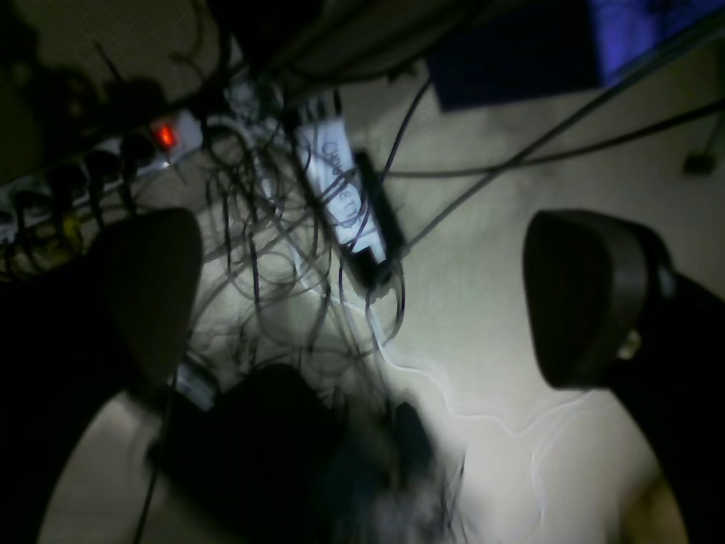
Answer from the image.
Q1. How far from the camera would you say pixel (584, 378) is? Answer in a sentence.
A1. Its depth is about 2.8 inches.

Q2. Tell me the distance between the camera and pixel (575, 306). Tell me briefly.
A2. Roughly 2.8 inches.

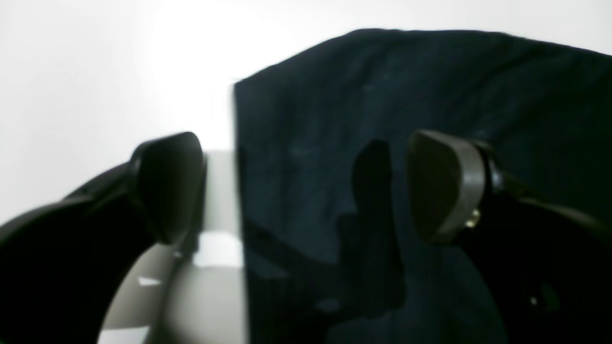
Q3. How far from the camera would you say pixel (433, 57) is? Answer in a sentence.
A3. Its depth is about 6.2 inches.

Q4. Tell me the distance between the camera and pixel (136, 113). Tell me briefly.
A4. Roughly 4.7 inches.

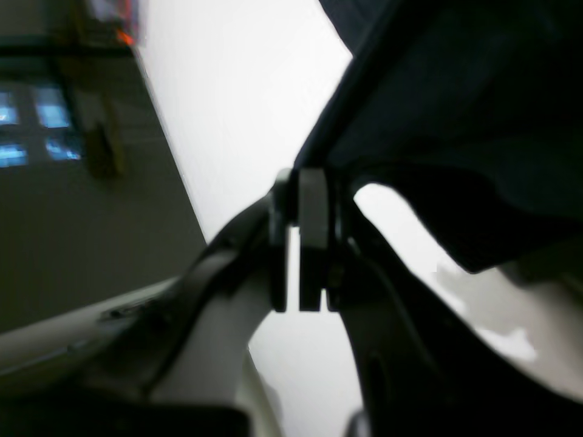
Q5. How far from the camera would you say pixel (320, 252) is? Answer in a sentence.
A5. Its depth is about 3.5 inches.

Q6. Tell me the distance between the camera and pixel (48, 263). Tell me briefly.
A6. Roughly 66.2 inches.

